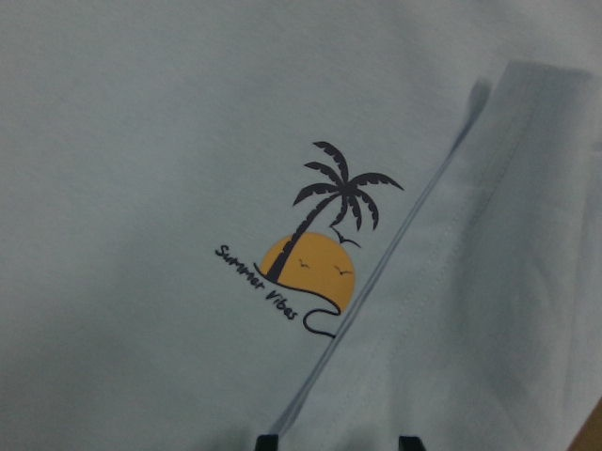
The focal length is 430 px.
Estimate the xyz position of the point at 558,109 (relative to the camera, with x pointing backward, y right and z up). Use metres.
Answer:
(-0.173, 0.102, 0.046)

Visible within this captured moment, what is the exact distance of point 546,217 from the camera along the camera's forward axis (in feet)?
0.543

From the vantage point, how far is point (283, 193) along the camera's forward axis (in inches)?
6.79

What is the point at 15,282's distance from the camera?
0.161 metres

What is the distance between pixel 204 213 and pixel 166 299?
3.6 cm

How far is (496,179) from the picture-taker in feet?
0.568

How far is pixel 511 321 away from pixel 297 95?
119 millimetres

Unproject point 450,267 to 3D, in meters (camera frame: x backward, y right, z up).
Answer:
(-0.172, 0.058, -0.017)

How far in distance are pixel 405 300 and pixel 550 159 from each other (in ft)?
0.260

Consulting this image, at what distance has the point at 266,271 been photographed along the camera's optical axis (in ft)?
0.557

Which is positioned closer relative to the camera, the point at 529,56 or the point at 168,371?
the point at 168,371

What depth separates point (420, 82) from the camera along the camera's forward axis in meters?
0.180

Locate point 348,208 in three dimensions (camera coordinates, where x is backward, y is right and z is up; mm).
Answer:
(-174, 19, 6)

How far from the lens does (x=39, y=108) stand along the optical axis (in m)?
0.166

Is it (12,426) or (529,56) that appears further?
(529,56)

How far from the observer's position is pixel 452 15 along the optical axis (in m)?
0.183

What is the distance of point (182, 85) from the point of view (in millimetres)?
172

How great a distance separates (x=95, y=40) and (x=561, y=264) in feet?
0.650

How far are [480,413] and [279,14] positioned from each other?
17.3 cm

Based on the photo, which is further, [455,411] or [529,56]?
[529,56]

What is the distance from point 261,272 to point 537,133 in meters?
0.122
